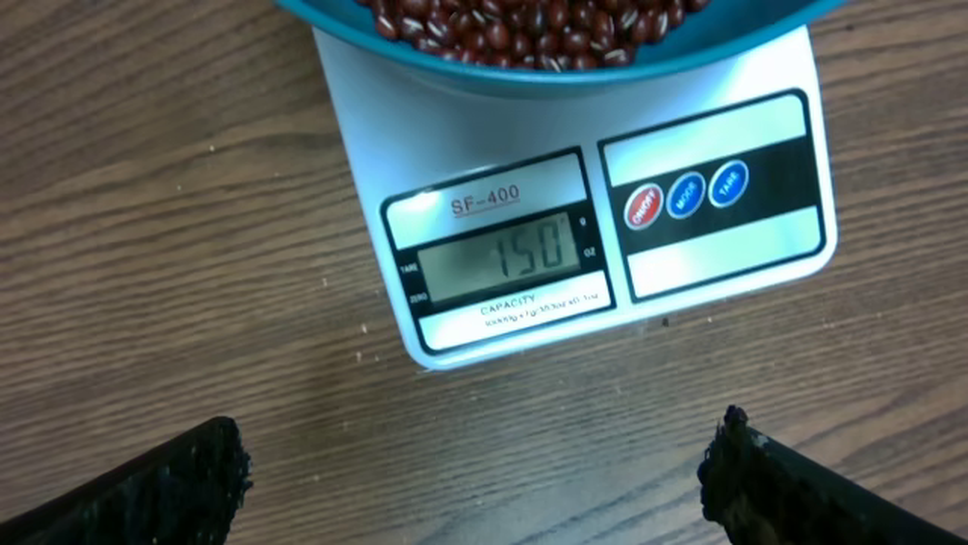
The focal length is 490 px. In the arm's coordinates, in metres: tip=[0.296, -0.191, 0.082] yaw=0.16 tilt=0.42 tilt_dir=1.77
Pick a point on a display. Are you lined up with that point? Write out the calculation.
Display: pixel (522, 252)
Spot straight below the gripper: (486, 363)
Error right in the picture ≈ 0.011 m
Error up in the picture ≈ 0.039 m
Picture right, in the arm's axes = (cos(yaw), sin(yaw)) = (cos(0.16), sin(0.16)) = (0.987, 0.159)
Picture up, in the arm's axes = (-sin(yaw), cos(yaw)) = (-0.159, 0.987)
Move = error right × picture right + error up × picture up = 0.011 × (0.987, 0.159) + 0.039 × (-0.159, 0.987) = (0.005, 0.040) m
Target = tip + move = (0.296, -0.191) + (0.005, 0.040) = (0.301, -0.151) m
Length of the move = √(0.005² + 0.040²) = 0.040 m
Lined up (within 0.02 m)? 0.040 ≥ 0.02, so no
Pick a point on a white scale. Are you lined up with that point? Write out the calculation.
White scale: pixel (580, 214)
Spot straight below the gripper: (486, 363)
Error right in the picture ≈ 0.031 m
Error up in the picture ≈ 0.052 m
Picture right, in the arm's axes = (cos(yaw), sin(yaw)) = (cos(0.16), sin(0.16)) = (0.987, 0.159)
Picture up, in the arm's axes = (-sin(yaw), cos(yaw)) = (-0.159, 0.987)
Move = error right × picture right + error up × picture up = 0.031 × (0.987, 0.159) + 0.052 × (-0.159, 0.987) = (0.022, 0.056) m
Target = tip + move = (0.296, -0.191) + (0.022, 0.056) = (0.318, -0.135) m
Length of the move = √(0.022² + 0.056²) = 0.060 m
Lined up (within 0.02 m)? 0.060 ≥ 0.02, so no
